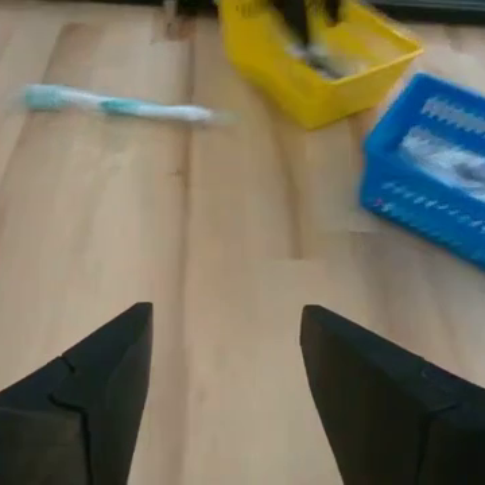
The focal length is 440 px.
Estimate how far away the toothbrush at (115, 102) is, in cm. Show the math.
True span: about 15.7 cm
Edges: (24, 95), (213, 110)
Apparent span = sqrt((213 - 24)^2 + (110 - 95)^2) = 190 px
Depth = focal length * true span / apparent span = 440 * 15.7 / 190 = 36.4 cm
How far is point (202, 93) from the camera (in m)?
0.389
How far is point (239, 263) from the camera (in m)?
0.285
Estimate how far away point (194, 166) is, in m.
0.335
